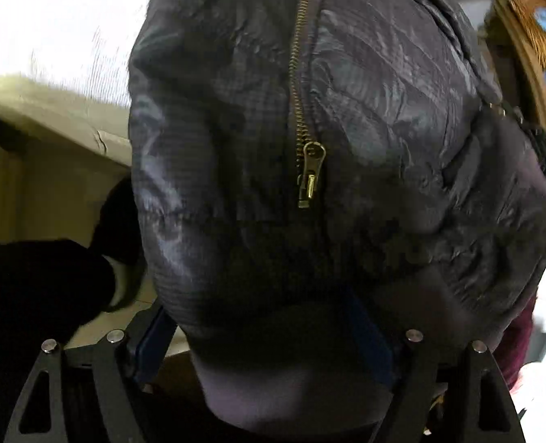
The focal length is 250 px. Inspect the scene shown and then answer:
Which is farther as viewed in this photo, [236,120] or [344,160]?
[344,160]

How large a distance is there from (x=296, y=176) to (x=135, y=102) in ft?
0.218

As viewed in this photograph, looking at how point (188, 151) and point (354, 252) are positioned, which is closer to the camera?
point (188, 151)

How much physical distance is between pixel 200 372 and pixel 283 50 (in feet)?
0.432

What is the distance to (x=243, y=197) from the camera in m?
0.088

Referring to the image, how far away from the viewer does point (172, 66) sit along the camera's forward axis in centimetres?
7.0

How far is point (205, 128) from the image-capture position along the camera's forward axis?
78mm

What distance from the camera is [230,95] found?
8.1cm

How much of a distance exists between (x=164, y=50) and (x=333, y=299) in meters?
0.120

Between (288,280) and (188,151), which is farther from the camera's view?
(288,280)

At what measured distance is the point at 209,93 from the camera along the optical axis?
77 mm

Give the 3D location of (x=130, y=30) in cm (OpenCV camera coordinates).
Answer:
(-5.8, -7.9, 6.8)

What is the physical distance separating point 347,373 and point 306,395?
0.061ft

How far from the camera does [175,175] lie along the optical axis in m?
0.075

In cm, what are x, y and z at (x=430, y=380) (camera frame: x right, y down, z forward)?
(4.5, 4.5, 4.9)

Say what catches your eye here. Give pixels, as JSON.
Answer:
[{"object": "jacket", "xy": [364, 104]}]

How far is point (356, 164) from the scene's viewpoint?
10.6cm

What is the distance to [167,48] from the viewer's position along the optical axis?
0.067 meters
